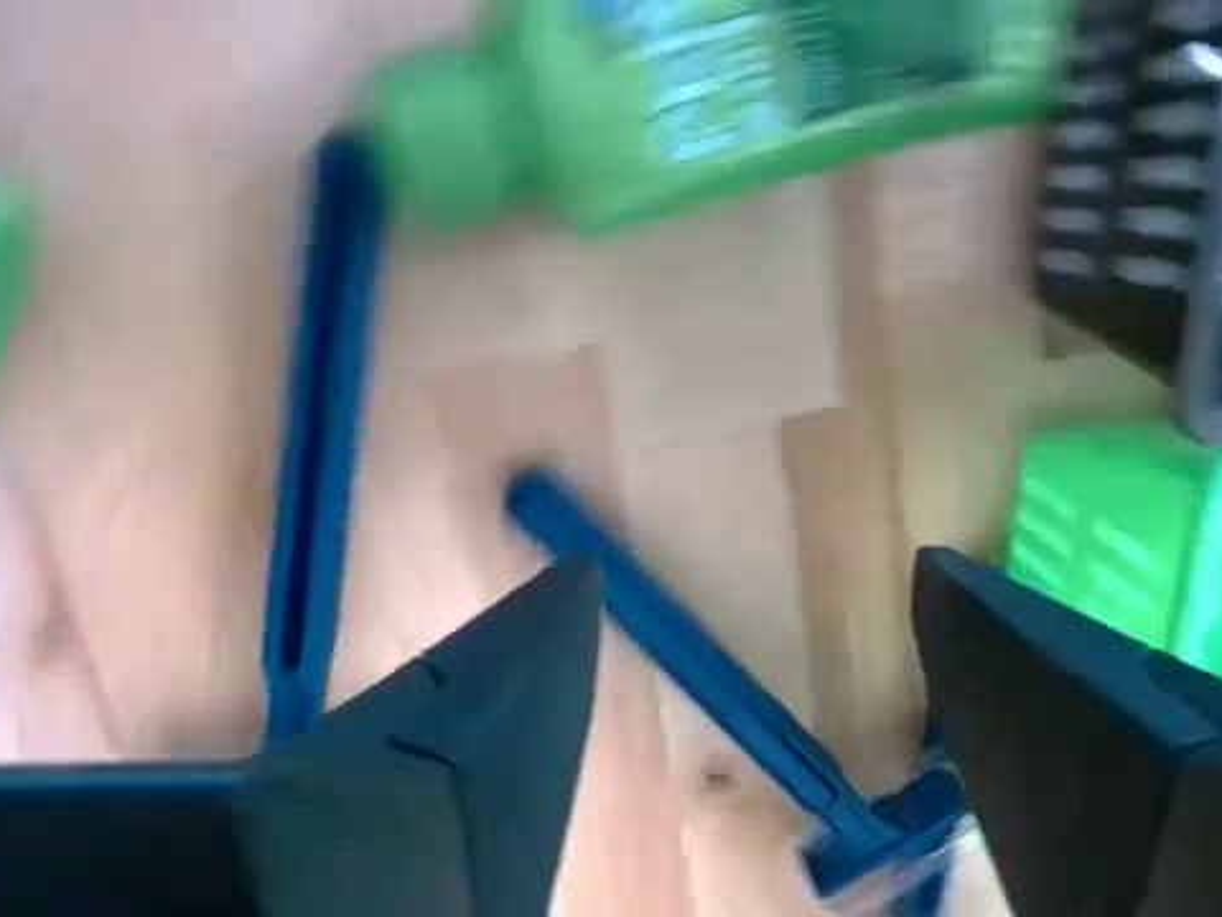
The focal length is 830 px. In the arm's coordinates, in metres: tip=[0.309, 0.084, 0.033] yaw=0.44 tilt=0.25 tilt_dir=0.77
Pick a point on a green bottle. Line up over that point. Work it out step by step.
Green bottle: at (625, 110)
Spot straight below the gripper: (698, 492)
Gap right in the picture ≈ -0.016 m
Gap up in the picture ≈ 0.063 m
Picture right, in the arm's axes = (cos(yaw), sin(yaw)) = (cos(0.44), sin(0.44)) = (0.905, 0.426)
Picture up, in the arm's axes = (-sin(yaw), cos(yaw)) = (-0.426, 0.905)
Move = gap right × picture right + gap up × picture up = -0.016 × (0.905, 0.426) + 0.063 × (-0.426, 0.905) = (-0.041, 0.050) m
Goal = tip + move = (0.309, 0.084) + (-0.041, 0.050) = (0.268, 0.134) m
Length of the move = √((-0.041)² + 0.050²) = 0.065 m
Lined up before the move (within 0.02 m)? 0.065 ≥ 0.02, so no
